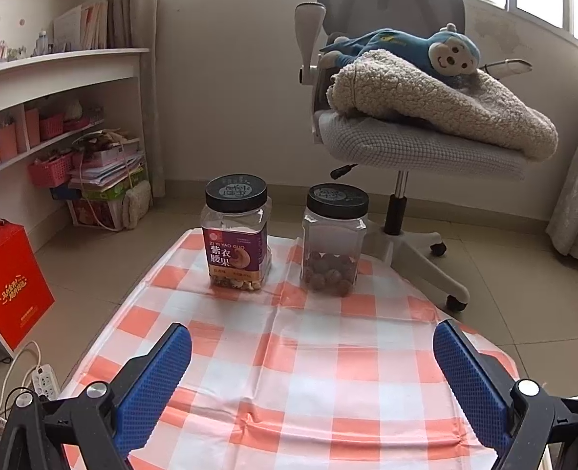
distance camera to the surface at (105,87):
1.105 meters.
camera proximity the surface at (243,456) vs the surface at (94,113):
The surface at (243,456).
depth to the surface at (449,200):
1.279 meters.
the surface at (226,136) depth (from camera):
1.291 meters.
dist the surface at (243,456) to the surface at (289,213):
1.132 meters.
true distance the surface at (226,136) to the surface at (449,200):
1.080 meters.
lens-to-surface at (289,213) distance:
1.338 meters.
the surface at (529,167) distance to camera:
1.102 meters.
